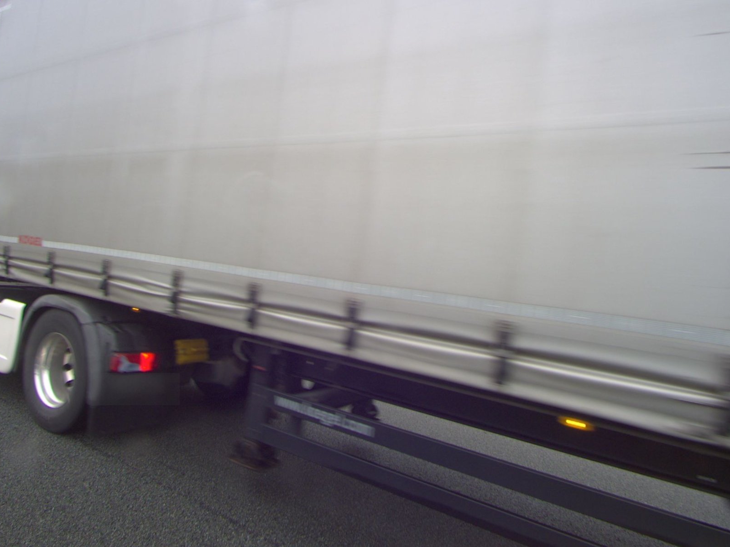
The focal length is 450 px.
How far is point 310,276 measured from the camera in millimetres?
2301

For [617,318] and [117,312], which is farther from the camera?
[117,312]

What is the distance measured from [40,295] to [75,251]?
1.95 metres

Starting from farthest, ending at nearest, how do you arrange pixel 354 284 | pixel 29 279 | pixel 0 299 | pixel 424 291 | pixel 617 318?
1. pixel 0 299
2. pixel 29 279
3. pixel 354 284
4. pixel 424 291
5. pixel 617 318

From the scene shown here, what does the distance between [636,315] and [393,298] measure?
940 millimetres

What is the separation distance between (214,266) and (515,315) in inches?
66.6

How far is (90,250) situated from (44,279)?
2.52 ft

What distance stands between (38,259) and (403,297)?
334 centimetres

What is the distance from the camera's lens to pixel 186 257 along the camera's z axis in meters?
2.71

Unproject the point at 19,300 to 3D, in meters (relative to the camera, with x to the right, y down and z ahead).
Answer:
(-3.65, 0.27, 4.57)

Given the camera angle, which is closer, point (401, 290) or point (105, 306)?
point (401, 290)

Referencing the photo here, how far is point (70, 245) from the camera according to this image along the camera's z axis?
11.5ft

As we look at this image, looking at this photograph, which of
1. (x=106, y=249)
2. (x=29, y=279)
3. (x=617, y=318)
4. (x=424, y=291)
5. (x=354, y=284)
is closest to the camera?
(x=617, y=318)

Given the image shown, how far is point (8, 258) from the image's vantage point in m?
3.97

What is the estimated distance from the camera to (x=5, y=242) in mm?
3957

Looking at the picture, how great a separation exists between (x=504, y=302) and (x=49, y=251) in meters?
3.59

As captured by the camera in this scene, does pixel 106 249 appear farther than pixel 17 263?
No

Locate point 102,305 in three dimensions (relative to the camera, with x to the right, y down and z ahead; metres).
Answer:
(-2.05, 0.24, 3.40)

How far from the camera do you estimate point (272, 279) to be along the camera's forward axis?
237 cm

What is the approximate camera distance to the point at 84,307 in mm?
4702

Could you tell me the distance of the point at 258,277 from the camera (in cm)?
243

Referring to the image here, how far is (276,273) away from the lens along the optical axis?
2.36m

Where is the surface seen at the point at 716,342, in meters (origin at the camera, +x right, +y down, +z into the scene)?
(1.14, 0.22, 1.52)
